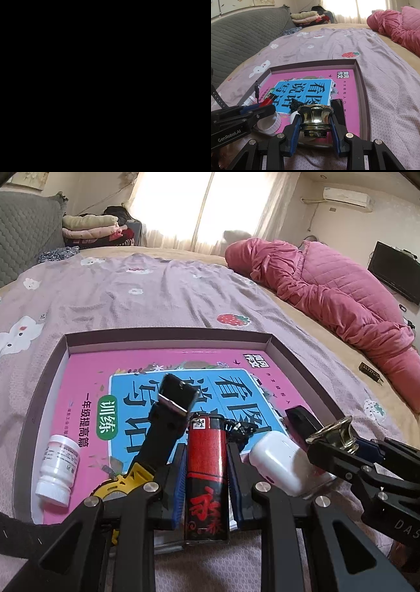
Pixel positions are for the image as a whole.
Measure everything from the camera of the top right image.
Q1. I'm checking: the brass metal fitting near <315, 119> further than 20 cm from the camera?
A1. nope

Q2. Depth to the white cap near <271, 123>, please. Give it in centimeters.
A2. 15.0

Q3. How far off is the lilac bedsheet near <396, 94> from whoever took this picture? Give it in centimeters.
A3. 16.7

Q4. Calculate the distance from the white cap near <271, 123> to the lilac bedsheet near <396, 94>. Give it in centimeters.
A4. 27.3

